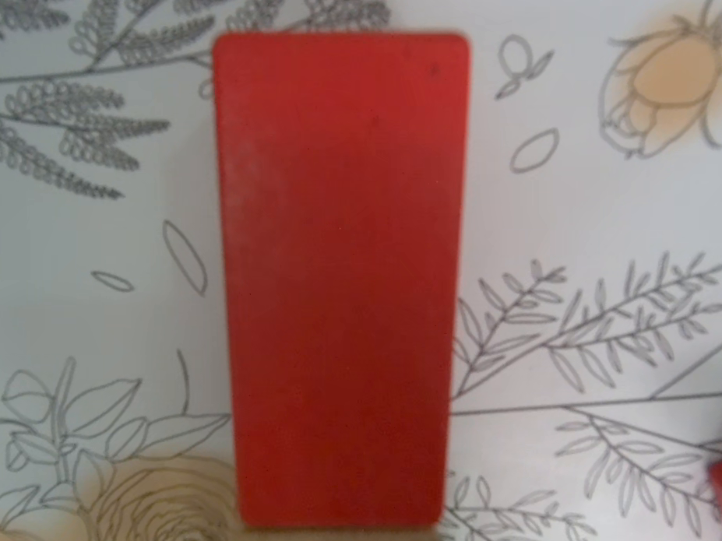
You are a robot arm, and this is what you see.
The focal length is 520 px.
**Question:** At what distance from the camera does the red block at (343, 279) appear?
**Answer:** Roughly 6.3 cm from the viewpoint.

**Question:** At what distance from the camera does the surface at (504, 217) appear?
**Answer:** Roughly 9.1 cm from the viewpoint.

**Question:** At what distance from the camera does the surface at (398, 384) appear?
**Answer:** Roughly 6.5 cm from the viewpoint.

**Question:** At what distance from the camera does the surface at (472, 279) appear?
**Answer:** Roughly 9.3 cm from the viewpoint.

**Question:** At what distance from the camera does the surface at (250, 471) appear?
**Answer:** Roughly 6.7 cm from the viewpoint.

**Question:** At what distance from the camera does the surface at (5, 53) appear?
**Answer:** Roughly 8.3 cm from the viewpoint.

